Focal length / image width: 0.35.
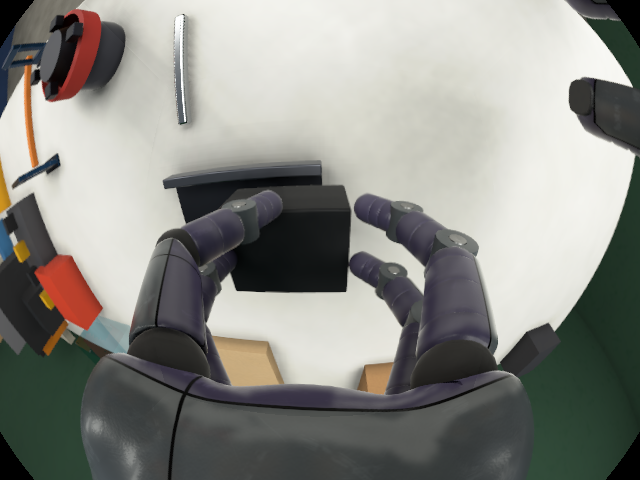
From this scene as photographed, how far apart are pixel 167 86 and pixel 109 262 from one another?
362mm

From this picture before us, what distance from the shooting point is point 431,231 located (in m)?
0.093

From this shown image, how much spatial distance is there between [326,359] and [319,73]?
49.2 cm

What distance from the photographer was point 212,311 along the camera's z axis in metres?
0.360

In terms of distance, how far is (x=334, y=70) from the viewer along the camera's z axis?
0.584 feet

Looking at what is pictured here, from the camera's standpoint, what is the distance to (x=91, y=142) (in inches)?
7.57

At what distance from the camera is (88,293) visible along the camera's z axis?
355 millimetres

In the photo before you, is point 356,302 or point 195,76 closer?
point 195,76

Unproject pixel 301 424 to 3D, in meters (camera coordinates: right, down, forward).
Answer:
(-0.002, 0.024, 0.022)

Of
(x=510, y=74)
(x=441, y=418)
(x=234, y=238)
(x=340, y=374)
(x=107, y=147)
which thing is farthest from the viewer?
(x=340, y=374)

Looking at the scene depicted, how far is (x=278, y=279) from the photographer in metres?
0.182

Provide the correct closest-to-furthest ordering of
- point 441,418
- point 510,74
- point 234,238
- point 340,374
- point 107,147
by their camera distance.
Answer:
point 441,418 → point 234,238 → point 510,74 → point 107,147 → point 340,374

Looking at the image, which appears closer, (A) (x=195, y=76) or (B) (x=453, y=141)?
(A) (x=195, y=76)

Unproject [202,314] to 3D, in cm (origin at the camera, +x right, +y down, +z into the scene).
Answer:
(-3.6, 2.3, 5.9)

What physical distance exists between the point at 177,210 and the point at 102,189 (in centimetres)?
16.6

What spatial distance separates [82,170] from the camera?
212 mm

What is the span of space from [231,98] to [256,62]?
0.152ft

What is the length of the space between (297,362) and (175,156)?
17.77 inches

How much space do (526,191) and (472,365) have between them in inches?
14.04

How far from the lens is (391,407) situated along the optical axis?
0.093ft

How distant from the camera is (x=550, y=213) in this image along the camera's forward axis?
24.7 cm

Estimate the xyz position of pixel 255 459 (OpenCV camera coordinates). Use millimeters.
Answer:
(-8, 26, 17)

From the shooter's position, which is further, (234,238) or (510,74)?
(510,74)
